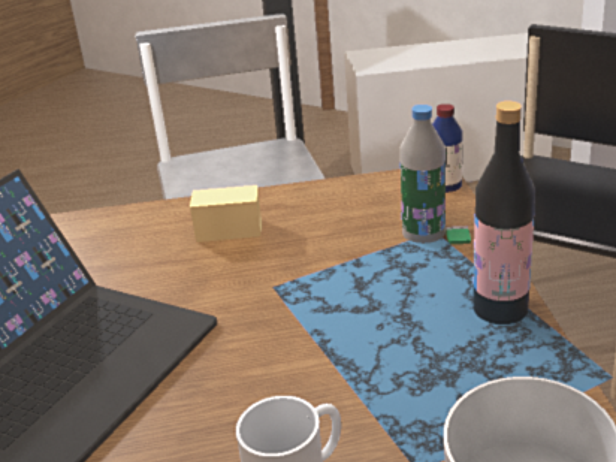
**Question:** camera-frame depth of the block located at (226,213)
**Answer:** 1.301 meters

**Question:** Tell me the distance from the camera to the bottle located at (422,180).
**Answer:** 1.208 meters

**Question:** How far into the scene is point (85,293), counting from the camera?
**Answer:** 1.209 meters

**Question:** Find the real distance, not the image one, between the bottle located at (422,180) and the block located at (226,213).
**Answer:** 0.315 meters

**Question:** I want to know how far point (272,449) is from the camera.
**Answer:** 0.883 meters

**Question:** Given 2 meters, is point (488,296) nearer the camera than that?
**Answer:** Yes

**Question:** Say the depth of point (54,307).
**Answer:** 1.170 meters

